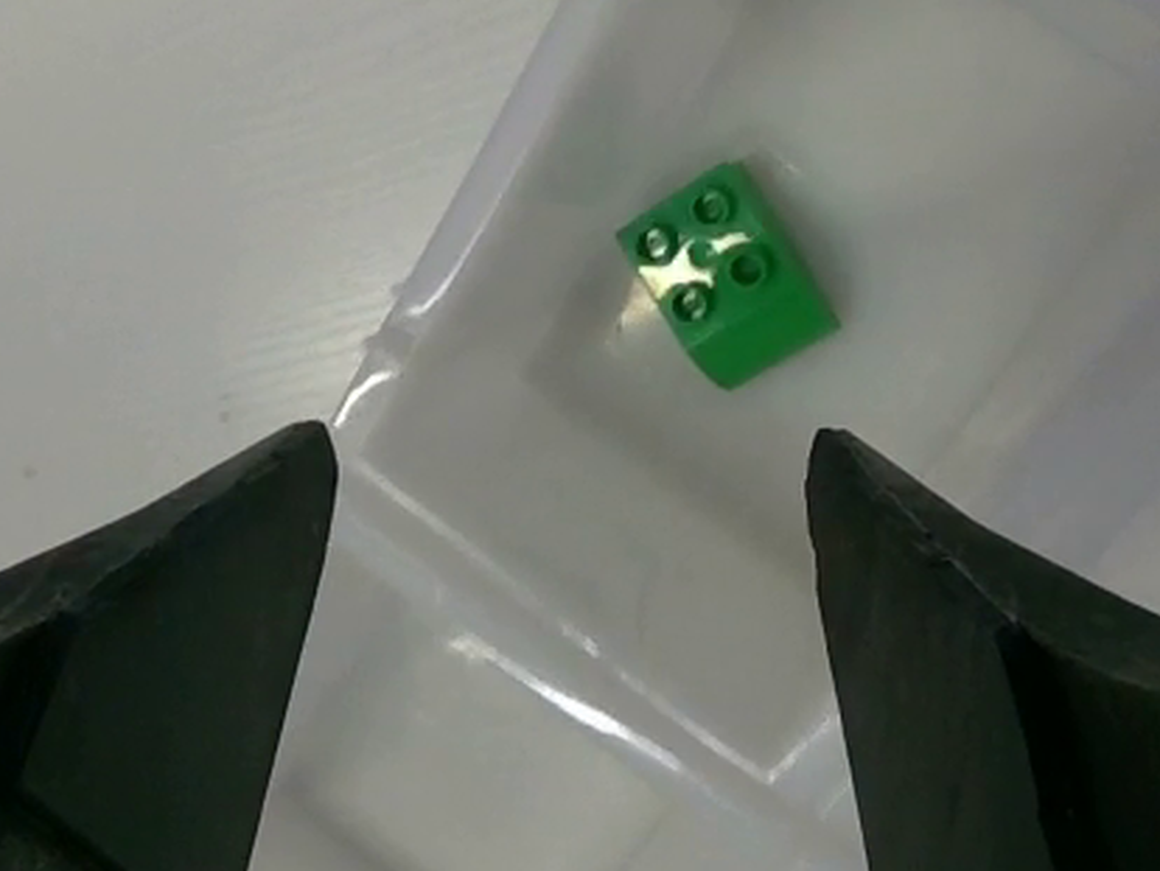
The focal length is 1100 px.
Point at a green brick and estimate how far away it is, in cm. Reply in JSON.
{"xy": [710, 250], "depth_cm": 25.1}
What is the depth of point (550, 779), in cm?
30.8
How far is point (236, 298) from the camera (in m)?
0.317
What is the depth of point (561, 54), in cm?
19.5
